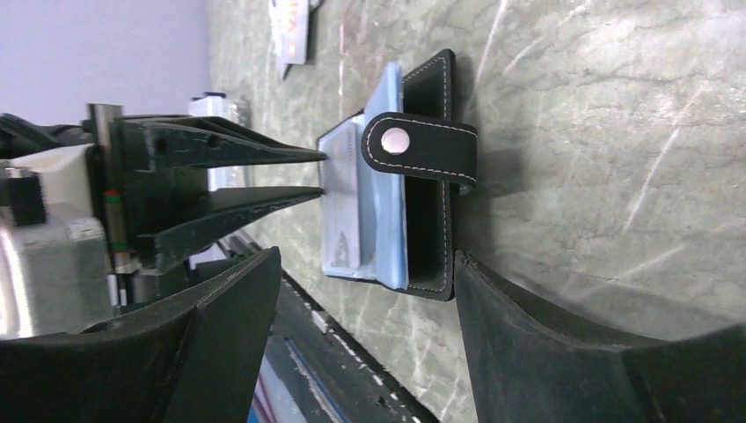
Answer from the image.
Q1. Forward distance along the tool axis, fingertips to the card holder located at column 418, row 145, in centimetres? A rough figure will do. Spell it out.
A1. Two centimetres.

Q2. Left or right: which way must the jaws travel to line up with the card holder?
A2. Right.

